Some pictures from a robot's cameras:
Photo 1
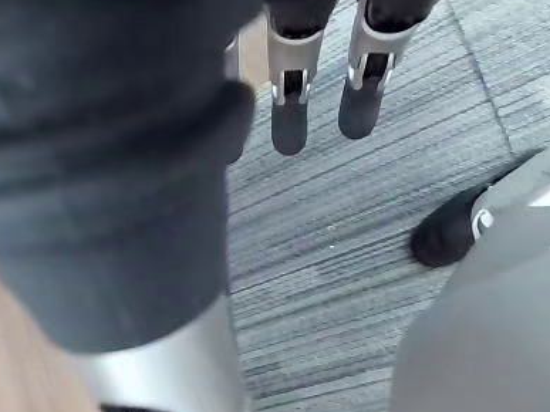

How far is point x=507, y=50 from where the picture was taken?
22.3 inches
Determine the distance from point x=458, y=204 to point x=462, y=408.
18.1 inches
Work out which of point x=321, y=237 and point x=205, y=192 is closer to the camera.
Point x=205, y=192
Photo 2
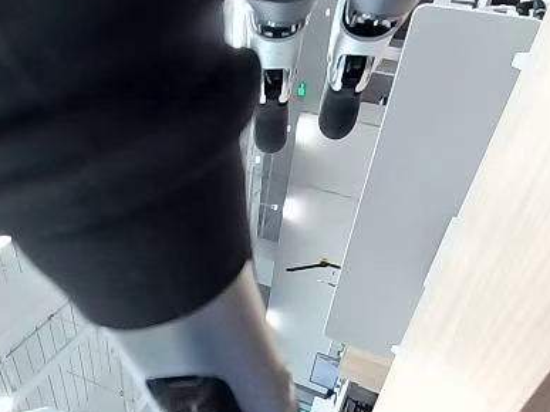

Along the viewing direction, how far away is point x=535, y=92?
17.0 inches
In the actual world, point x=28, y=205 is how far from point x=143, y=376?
1.4 inches
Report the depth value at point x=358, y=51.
6.4 inches
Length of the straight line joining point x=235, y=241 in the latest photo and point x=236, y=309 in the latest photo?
0.5 inches
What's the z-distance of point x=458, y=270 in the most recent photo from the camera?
20.3 inches
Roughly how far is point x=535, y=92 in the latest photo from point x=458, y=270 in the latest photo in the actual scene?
7.8 inches
